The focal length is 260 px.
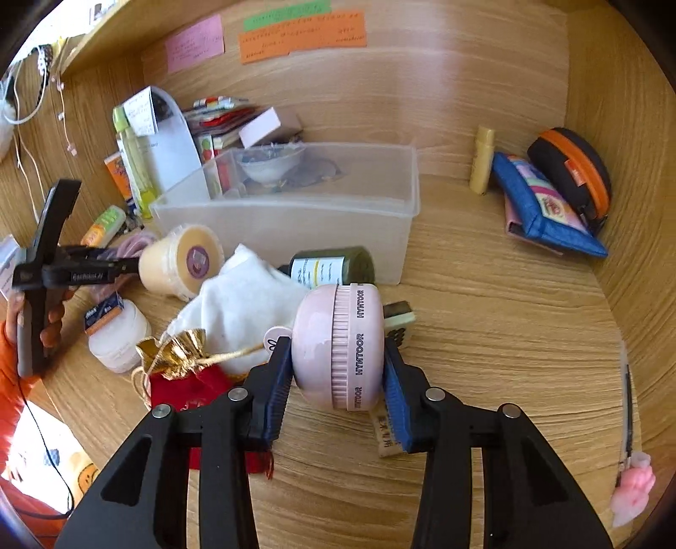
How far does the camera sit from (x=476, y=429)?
0.199ft

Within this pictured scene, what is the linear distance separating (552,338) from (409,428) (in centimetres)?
18.4

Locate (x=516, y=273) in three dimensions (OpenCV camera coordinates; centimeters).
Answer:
(18.0, -0.8, 21.2)

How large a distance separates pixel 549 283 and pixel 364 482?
0.242 metres

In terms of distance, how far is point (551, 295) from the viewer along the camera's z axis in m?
0.186

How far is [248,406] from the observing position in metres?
0.071

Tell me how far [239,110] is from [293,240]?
0.272 metres

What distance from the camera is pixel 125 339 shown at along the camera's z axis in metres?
0.157

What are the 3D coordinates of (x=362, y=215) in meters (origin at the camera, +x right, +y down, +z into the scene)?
(0.019, -0.044, 0.172)

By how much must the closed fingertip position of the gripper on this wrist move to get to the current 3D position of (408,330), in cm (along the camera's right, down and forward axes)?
(4.5, -0.6, 2.7)

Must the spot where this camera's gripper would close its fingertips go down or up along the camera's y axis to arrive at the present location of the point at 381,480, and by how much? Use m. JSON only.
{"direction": "down", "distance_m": 0.073}

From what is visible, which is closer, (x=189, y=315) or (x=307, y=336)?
(x=307, y=336)

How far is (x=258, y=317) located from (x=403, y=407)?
11.0cm

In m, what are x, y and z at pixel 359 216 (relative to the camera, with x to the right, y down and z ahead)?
(0.017, -0.044, 0.174)

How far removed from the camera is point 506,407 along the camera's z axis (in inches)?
2.44

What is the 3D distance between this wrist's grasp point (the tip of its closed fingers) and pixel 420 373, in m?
0.052

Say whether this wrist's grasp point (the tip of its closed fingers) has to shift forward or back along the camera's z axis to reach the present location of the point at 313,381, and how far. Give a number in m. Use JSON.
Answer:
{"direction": "back", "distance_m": 0.034}

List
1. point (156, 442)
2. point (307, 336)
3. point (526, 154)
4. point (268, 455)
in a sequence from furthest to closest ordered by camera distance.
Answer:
point (526, 154)
point (268, 455)
point (307, 336)
point (156, 442)

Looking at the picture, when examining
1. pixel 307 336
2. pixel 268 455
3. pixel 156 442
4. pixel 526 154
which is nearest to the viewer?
pixel 156 442

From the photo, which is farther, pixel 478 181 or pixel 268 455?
pixel 478 181

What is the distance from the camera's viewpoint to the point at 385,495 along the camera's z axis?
10.4 centimetres

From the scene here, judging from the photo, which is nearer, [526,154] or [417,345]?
[417,345]

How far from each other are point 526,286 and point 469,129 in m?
0.256

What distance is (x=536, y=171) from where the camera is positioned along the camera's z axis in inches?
9.21

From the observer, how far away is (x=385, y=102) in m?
0.316

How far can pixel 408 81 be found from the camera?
0.283 m

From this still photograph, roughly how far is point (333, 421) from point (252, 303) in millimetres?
88
